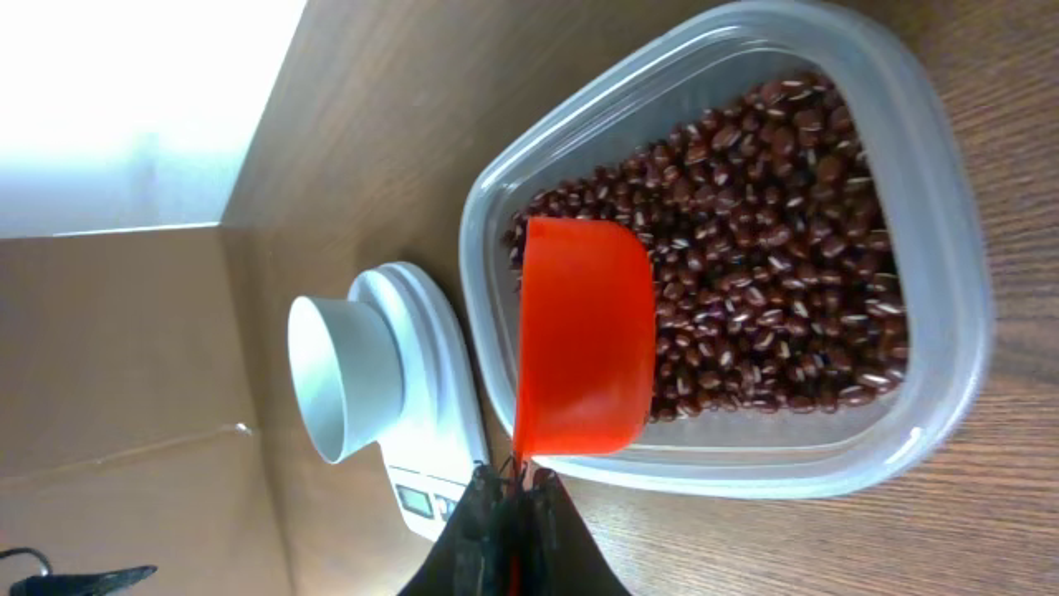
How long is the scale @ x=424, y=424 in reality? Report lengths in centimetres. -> 22.3 centimetres
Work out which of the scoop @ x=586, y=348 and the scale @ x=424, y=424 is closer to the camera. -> the scoop
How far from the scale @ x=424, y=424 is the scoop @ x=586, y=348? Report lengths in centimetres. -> 29.6 centimetres
